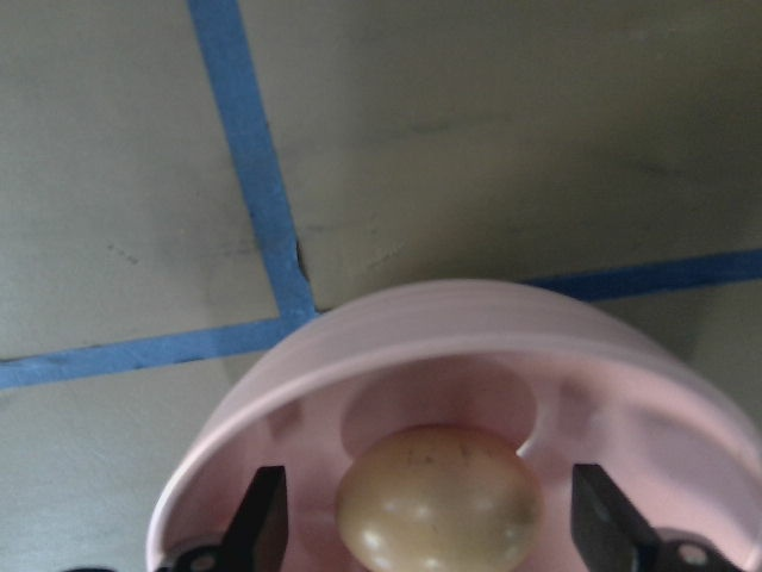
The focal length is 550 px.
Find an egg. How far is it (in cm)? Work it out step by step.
Pixel: (441, 497)
Edge pixels: (337, 498), (541, 498)
Size in pixels = 541 − 337 = 204 px
Real size ≈ 5.3 cm
Depth = focal length × real size ÷ size in pixels = 550 × 5.3 ÷ 204 = 14.3 cm
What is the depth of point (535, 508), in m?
0.14
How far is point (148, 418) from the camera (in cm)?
16.6
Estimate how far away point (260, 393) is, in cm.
9.6
